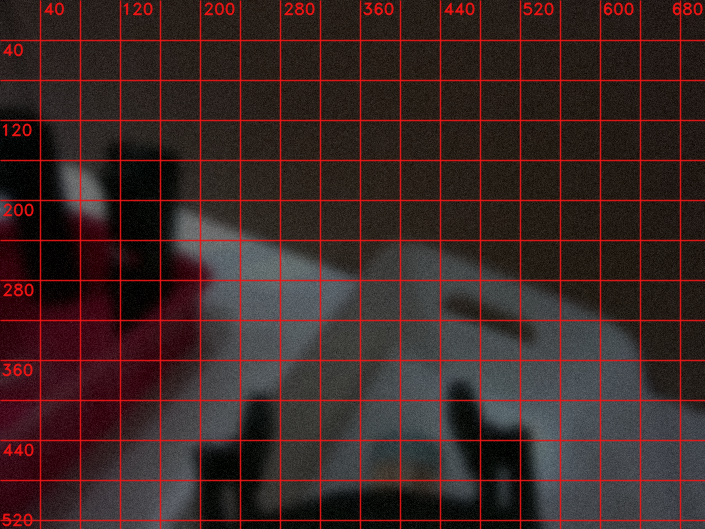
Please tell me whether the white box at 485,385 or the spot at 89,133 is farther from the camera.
the spot at 89,133
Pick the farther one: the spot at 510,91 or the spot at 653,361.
the spot at 653,361
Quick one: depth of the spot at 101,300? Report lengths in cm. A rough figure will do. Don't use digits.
thirty-nine centimetres
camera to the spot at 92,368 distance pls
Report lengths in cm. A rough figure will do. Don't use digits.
twenty-six centimetres
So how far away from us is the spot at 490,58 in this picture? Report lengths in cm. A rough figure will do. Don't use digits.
thirty-five centimetres
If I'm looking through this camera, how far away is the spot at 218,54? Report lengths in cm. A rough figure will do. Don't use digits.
forty-three centimetres
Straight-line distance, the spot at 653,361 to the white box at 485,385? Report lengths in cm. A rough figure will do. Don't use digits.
eighteen centimetres
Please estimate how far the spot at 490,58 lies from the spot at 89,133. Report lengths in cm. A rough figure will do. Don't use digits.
forty-nine centimetres
